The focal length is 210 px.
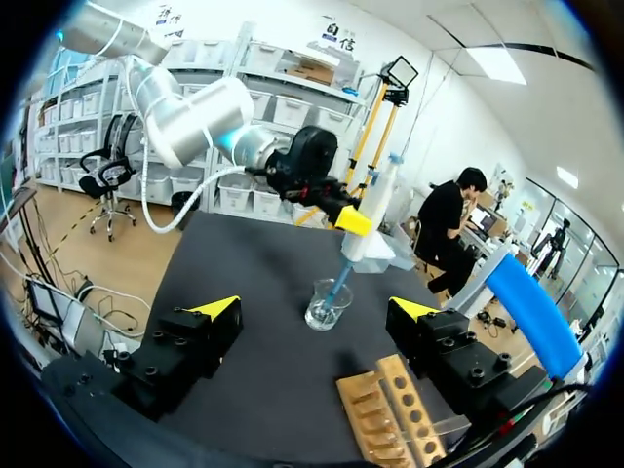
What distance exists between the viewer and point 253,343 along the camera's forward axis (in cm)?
28.2

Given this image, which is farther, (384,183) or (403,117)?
(403,117)

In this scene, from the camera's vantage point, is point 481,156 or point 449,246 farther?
point 481,156

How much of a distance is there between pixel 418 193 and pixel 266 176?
238.5 centimetres

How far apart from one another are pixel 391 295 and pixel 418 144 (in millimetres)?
2488

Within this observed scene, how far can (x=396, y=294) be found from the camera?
1.593 feet

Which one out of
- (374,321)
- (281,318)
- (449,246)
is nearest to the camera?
(281,318)

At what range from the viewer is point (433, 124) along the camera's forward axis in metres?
2.164

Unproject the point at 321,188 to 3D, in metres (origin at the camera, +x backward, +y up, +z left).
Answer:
(-0.270, 0.052, -0.007)

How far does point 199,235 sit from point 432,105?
2.893 meters

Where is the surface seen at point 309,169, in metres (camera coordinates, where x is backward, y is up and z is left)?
(-0.272, 0.080, 0.009)

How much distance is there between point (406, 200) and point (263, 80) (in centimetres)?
234.3

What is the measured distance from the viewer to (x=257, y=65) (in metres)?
1.166

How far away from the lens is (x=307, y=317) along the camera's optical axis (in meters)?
0.346

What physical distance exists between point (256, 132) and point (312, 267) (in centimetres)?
32.7

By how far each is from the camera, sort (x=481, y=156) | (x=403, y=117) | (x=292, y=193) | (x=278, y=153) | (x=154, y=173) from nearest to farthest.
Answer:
(x=292, y=193)
(x=278, y=153)
(x=154, y=173)
(x=403, y=117)
(x=481, y=156)

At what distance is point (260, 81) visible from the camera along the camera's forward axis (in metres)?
1.558

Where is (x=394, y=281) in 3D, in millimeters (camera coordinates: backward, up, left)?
(-533, -149, -219)

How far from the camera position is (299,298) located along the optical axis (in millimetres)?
396

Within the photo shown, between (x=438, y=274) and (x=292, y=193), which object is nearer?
(x=292, y=193)

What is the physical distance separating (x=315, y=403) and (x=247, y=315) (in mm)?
190

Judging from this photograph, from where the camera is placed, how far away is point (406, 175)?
2.488 m

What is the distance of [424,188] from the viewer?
2159 millimetres
